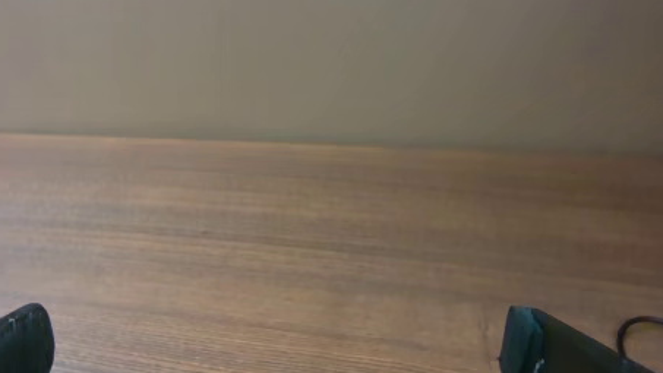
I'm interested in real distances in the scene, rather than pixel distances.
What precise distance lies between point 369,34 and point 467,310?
352 millimetres

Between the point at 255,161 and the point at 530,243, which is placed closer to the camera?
the point at 530,243

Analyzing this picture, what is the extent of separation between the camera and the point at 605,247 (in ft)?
1.449

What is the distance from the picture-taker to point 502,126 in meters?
0.622

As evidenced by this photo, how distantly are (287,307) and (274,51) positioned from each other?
1.159ft

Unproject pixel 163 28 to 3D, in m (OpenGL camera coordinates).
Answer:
(-0.221, 0.208, -0.593)

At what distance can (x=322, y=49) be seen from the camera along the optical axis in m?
0.591

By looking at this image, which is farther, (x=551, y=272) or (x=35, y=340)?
(x=551, y=272)

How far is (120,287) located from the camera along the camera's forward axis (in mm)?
383

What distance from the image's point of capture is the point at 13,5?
0.590 m

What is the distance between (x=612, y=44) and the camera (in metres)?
0.564

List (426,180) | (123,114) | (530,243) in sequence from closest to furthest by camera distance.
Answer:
(530,243)
(426,180)
(123,114)

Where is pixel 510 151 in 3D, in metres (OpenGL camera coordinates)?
(0.223, 0.045, -0.620)

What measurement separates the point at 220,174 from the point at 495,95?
0.352 meters

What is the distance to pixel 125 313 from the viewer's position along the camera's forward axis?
0.358 metres

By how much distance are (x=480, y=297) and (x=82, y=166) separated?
0.488 meters

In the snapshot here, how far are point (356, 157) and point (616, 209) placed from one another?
0.278 m

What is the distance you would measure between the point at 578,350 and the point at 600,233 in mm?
433

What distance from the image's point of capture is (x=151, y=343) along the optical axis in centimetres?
33.4

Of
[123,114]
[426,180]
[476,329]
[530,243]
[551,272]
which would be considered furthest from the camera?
[123,114]

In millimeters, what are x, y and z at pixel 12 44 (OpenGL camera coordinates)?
(-453, 201, -619)

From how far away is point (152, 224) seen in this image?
0.467 meters

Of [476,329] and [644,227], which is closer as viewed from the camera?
[476,329]
